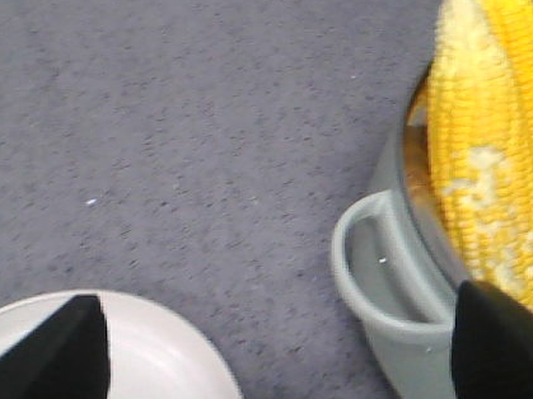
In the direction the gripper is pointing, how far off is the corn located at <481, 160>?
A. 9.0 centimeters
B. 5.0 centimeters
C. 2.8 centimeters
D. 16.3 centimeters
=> D.
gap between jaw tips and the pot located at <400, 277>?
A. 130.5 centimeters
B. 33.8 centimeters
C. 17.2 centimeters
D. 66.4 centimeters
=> C.
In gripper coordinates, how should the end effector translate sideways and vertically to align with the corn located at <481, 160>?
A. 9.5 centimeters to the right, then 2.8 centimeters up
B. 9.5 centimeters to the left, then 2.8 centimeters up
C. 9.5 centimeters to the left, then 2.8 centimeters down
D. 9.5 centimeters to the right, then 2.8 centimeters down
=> D.
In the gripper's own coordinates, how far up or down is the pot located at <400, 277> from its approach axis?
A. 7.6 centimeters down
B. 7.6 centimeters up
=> A.
